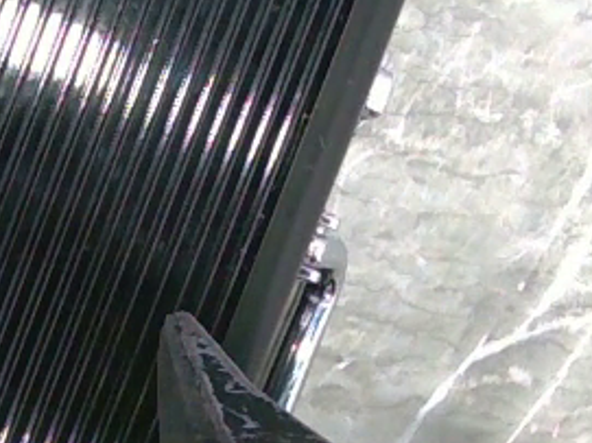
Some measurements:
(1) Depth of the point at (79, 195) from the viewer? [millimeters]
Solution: Approximately 207mm.
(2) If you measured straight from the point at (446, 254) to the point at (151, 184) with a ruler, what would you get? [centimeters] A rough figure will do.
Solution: The distance is about 13cm.
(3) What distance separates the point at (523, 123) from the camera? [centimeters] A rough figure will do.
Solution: 31cm, roughly.
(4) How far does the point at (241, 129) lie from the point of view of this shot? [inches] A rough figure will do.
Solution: The point at (241, 129) sits about 9in away.
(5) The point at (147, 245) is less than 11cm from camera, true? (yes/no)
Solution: no
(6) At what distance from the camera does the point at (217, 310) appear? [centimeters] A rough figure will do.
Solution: I'd estimate 22cm.
